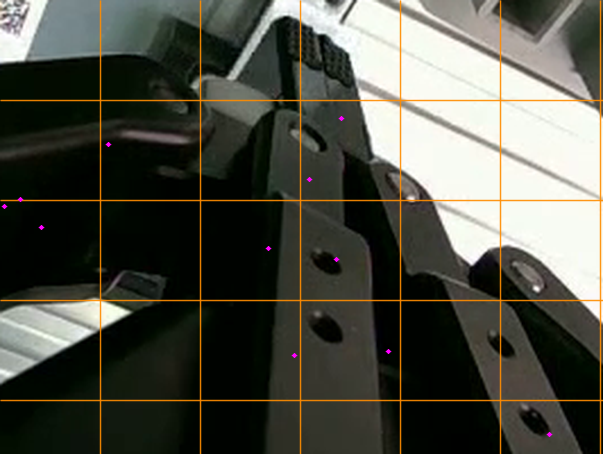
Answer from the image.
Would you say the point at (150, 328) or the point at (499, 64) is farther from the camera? the point at (499, 64)
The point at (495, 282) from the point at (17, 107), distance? ~6.5 cm
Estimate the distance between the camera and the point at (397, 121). ~41.1 cm
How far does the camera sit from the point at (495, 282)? ~12.1 cm
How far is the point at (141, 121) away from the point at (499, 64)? ~31.2 cm
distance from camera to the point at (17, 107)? ~9.5 cm
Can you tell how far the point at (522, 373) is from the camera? ~9.5 cm
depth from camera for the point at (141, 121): ~10.5 cm
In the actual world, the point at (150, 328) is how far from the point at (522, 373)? ~3.8 cm
